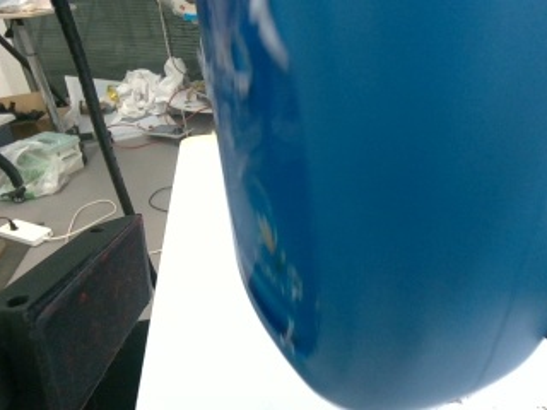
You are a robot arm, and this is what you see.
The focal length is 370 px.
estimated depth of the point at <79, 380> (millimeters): 67
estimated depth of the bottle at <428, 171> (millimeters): 55
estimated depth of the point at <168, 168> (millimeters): 2059
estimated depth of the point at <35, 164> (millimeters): 2008
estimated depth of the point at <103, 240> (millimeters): 78
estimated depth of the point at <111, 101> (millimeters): 2636
